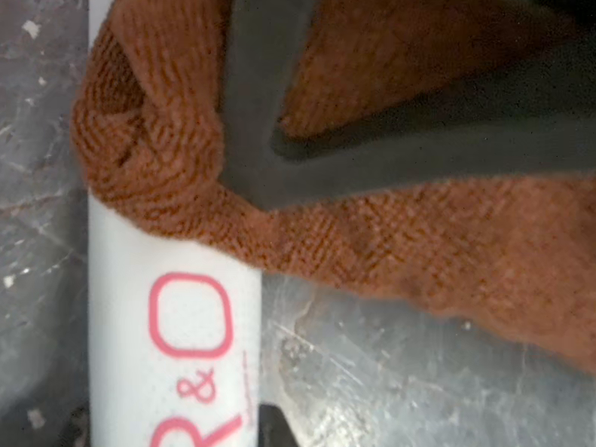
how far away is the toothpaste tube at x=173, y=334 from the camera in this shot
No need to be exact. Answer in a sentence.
From the lens, the toothpaste tube at x=173, y=334 is about 85 millimetres away.
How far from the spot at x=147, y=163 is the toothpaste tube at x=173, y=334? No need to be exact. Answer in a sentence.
The Euclidean distance from the toothpaste tube at x=173, y=334 to the spot at x=147, y=163 measures 28 millimetres.
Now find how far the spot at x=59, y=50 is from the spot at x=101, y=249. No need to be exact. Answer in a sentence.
distance from the spot at x=101, y=249 to the spot at x=59, y=50 is roughly 56 millimetres
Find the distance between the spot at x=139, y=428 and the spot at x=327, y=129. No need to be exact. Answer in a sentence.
Measured in 3D, the distance from the spot at x=139, y=428 to the spot at x=327, y=129 is 53 millimetres.
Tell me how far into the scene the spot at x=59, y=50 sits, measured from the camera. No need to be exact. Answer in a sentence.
Relative to the camera, the spot at x=59, y=50 sits at a depth of 113 millimetres.
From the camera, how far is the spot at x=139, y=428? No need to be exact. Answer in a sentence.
From where the picture was taken, the spot at x=139, y=428 is about 80 millimetres away.
